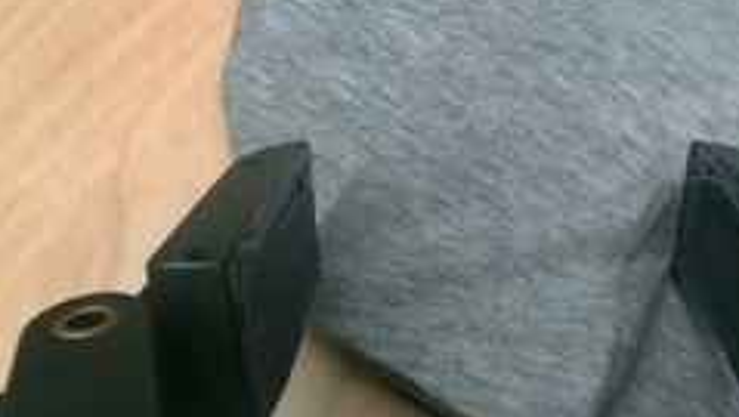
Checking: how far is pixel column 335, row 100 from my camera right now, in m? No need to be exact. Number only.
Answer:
0.11
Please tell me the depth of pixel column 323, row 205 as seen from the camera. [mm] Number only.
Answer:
107
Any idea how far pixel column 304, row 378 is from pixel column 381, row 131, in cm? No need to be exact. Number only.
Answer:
4
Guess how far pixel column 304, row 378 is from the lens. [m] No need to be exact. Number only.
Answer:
0.11
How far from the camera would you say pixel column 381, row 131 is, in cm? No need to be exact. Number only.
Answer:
11
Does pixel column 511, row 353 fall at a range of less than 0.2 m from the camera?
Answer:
yes
